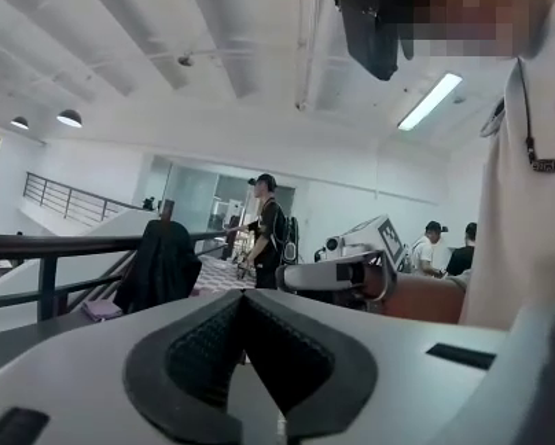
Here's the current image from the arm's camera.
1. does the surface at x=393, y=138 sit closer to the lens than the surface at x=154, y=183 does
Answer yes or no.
yes
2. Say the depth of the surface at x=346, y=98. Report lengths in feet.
9 feet
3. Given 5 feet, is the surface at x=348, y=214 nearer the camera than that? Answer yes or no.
no
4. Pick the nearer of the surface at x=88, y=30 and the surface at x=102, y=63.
the surface at x=88, y=30
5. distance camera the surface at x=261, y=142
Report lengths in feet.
11 feet
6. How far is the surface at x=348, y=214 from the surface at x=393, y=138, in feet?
5 feet
